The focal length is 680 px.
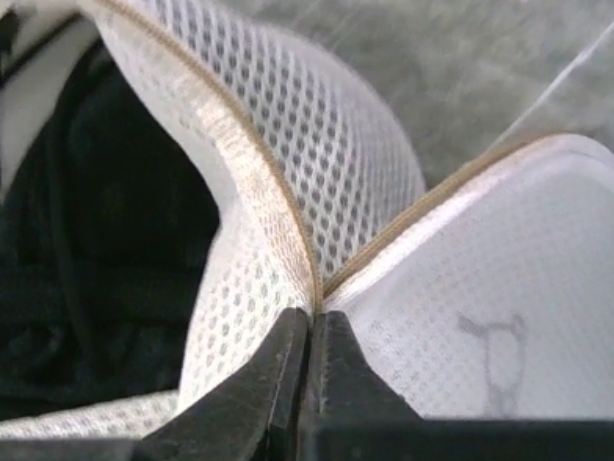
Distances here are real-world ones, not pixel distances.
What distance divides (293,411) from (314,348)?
25mm

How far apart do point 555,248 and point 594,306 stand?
35 mm

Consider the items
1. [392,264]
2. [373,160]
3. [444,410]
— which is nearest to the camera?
[392,264]

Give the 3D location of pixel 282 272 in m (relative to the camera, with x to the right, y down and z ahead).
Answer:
(-0.005, 0.009, 0.152)

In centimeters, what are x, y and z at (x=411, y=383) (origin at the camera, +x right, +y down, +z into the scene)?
(2.6, 3.7, 16.5)

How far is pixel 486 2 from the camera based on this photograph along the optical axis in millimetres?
273

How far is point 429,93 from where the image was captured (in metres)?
0.27

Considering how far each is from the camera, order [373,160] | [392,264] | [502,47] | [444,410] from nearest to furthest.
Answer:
1. [392,264]
2. [444,410]
3. [373,160]
4. [502,47]

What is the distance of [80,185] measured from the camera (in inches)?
8.24

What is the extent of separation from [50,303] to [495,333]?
13.0cm

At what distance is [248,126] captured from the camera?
0.16 metres

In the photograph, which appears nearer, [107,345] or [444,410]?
[444,410]

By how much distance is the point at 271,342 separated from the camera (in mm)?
119

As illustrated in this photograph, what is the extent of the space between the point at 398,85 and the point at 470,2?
4.5cm

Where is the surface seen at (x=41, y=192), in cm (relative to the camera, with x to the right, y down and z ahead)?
(-8.0, -1.1, 20.8)

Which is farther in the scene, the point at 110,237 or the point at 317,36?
the point at 317,36

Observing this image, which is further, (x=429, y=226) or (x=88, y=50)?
(x=88, y=50)

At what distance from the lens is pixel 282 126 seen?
0.19 meters

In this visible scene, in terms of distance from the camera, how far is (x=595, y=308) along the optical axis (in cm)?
21.9

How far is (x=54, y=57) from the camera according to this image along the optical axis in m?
0.21

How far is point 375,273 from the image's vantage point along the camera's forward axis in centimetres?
15.1

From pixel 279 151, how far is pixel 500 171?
0.06m

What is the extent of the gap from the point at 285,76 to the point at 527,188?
0.07 meters
